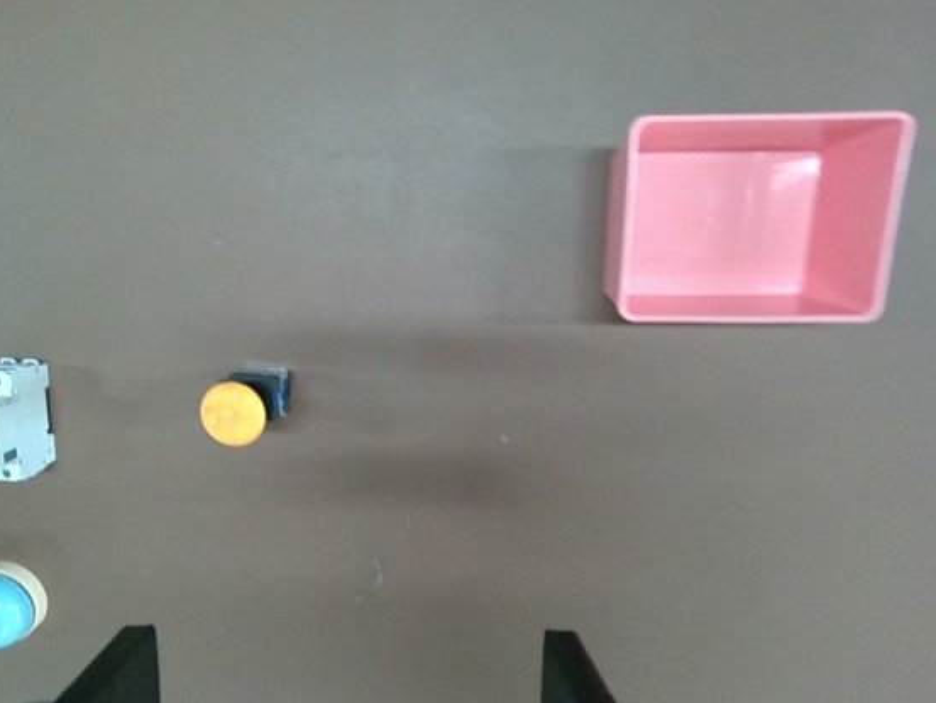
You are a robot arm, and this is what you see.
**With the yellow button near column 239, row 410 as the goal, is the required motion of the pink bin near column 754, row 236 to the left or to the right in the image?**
left

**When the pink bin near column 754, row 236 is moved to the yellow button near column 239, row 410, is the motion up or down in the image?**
down

